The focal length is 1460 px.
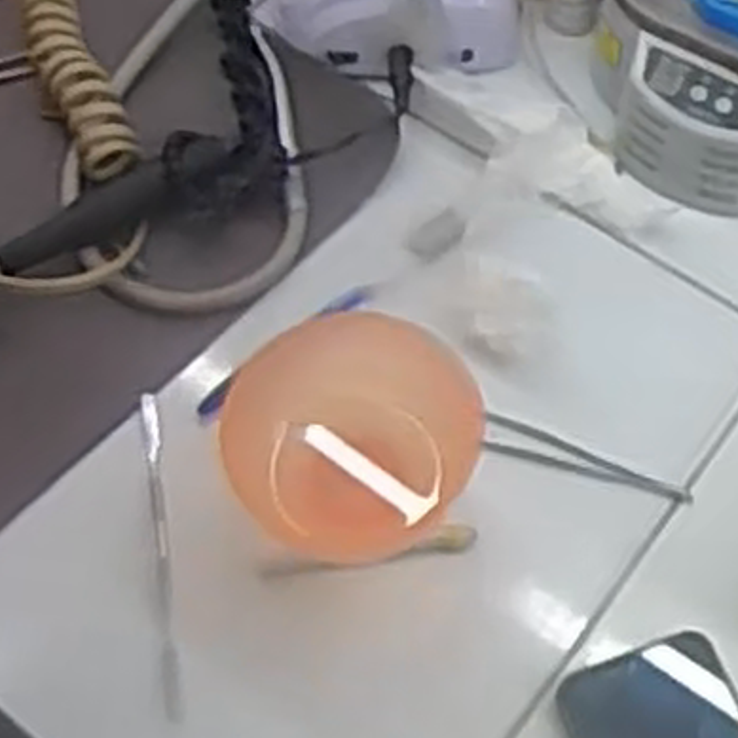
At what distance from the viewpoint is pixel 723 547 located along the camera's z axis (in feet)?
2.44

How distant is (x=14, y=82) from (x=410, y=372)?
1.097 ft

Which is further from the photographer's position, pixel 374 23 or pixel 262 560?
pixel 374 23

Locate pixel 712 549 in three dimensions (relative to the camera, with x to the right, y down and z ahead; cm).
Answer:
(17.3, 9.0, 74.4)

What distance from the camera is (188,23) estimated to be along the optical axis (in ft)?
3.00

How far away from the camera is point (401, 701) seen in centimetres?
72.2

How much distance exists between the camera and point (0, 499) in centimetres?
77.2

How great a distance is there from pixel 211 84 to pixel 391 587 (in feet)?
1.09

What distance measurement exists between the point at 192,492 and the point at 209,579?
0.05 meters

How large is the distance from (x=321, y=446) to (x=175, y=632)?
111 mm

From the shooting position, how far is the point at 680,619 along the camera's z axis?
2.376 ft

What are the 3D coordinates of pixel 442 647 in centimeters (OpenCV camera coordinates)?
(3.6, 13.3, 73.0)

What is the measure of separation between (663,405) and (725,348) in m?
0.06

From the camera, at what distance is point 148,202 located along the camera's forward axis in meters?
0.82

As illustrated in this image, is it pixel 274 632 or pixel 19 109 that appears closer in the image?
pixel 274 632

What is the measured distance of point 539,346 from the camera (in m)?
0.79

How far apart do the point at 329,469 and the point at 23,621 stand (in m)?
0.16

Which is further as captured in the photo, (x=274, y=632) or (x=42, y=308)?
(x=42, y=308)

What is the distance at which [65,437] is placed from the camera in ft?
2.59

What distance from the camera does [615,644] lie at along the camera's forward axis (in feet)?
2.36

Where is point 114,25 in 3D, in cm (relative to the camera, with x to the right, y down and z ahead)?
(-16.5, -22.2, 93.3)
